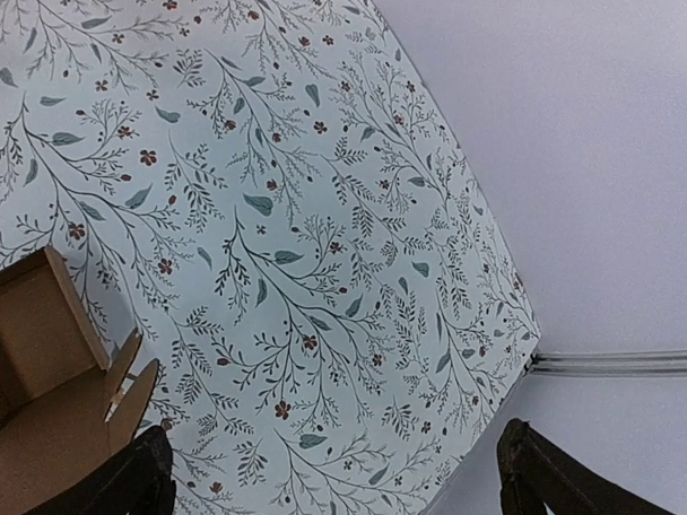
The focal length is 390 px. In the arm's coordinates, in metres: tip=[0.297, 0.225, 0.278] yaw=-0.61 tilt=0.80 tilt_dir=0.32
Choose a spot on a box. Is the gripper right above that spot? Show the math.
Box: pixel (43, 389)
Spot straight below the gripper: (177, 360)
Error right in the image ≈ -0.124 m
Error up in the image ≈ -0.028 m
Image right, in the arm's axes = (cos(yaw), sin(yaw)) = (cos(-0.61), sin(-0.61)) = (0.820, -0.573)
Image up, in the arm's axes = (-sin(yaw), cos(yaw)) = (0.573, 0.820)
Move = error right × image right + error up × image up = -0.124 × (0.820, -0.573) + (-0.028) × (0.573, 0.820) = (-0.118, 0.048) m
New position = tip + move = (0.297, 0.225) + (-0.118, 0.048) = (0.179, 0.273) m
Distance to move = √((-0.118)² + 0.048²) = 0.127 m
Lined up (within 0.02 m)? 0.127 ≥ 0.02, so no
